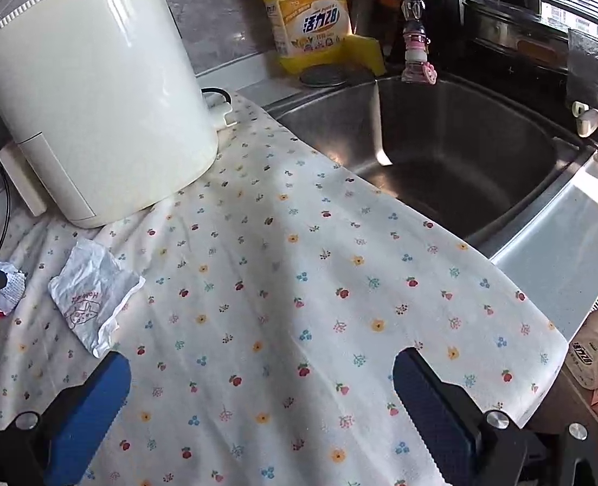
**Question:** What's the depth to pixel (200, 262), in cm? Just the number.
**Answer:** 26.6

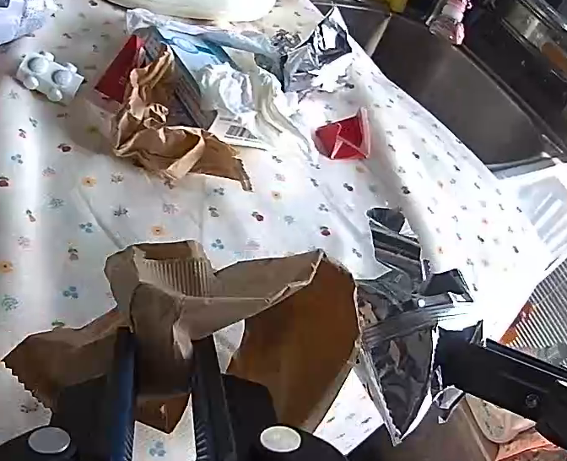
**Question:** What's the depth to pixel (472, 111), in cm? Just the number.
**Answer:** 74.8

